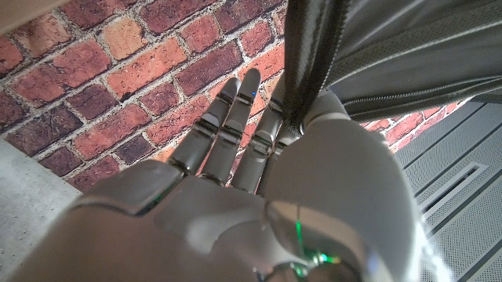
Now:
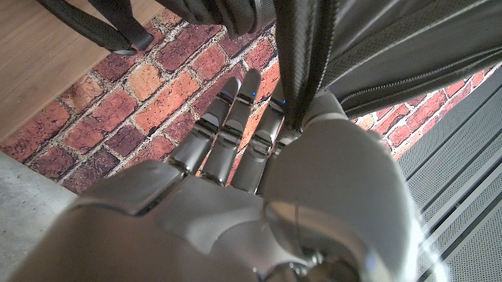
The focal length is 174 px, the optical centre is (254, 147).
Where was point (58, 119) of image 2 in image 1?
[7, 59]
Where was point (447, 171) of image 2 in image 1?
[411, 188]
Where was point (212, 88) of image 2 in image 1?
[200, 62]
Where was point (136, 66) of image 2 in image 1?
[114, 18]
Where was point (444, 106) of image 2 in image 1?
[420, 125]
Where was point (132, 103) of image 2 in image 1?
[106, 59]
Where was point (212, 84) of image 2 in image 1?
[202, 58]
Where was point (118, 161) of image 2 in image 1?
[81, 124]
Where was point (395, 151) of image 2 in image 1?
hidden
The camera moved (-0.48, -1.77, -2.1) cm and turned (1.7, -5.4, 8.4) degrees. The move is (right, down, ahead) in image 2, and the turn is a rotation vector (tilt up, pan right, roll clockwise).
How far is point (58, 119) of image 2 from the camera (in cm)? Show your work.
In image 1: (7, 59)
Lens distortion: small, but non-square pixels can throw off triangulation
Estimated depth ≈ 41.6 cm
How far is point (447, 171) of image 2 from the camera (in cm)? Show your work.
In image 1: (411, 188)
Lens distortion: small
Corrected for the turn = (411, 188) rotated by (-1.7, 5.4, -8.4) degrees = (450, 171)
Parallax in x = 450 - 447 = 3 px, too small to triangulate
Estimated depth ≈ 119.6 cm
